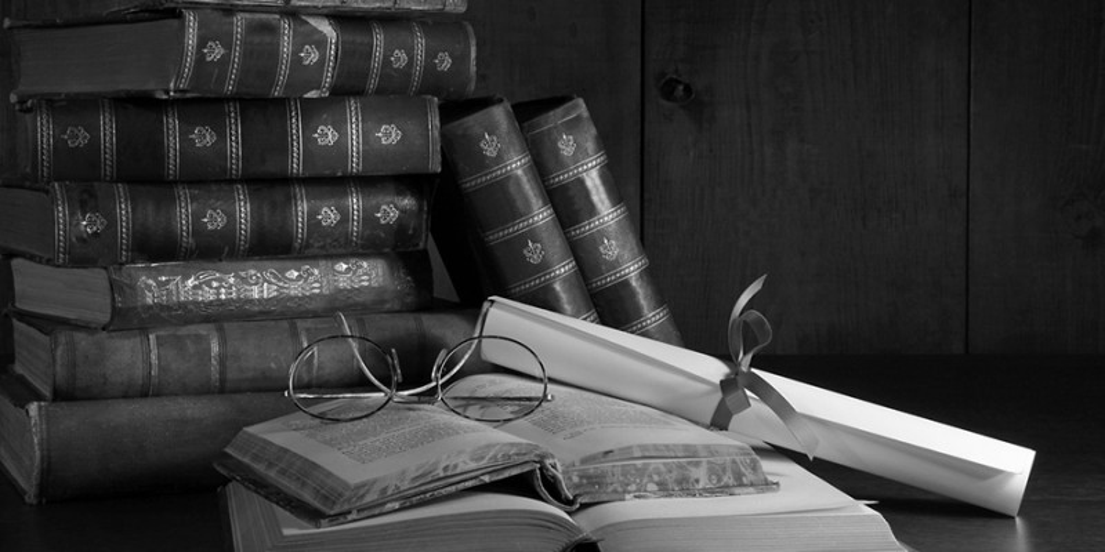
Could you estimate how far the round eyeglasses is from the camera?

The camera's distance to the round eyeglasses comes out to 1259 millimetres.

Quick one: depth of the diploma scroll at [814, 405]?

The depth of the diploma scroll at [814, 405] is 1169 millimetres.

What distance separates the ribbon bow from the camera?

The ribbon bow is at a depth of 1177 millimetres.

